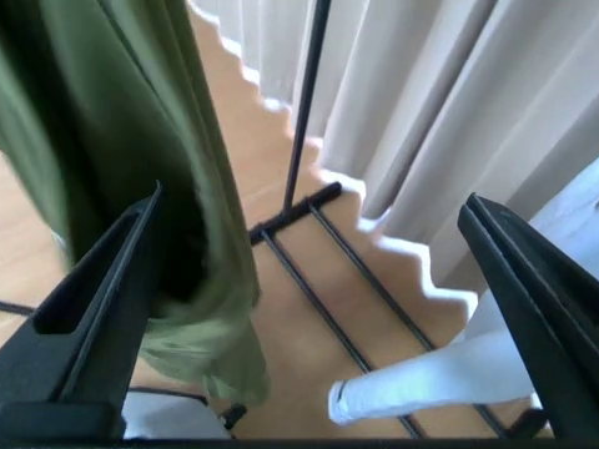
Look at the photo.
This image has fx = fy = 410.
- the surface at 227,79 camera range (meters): 1.35
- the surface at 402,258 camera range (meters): 1.10
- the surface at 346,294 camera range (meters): 1.04
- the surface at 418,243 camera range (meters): 1.11
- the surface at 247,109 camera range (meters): 1.29
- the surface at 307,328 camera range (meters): 0.99
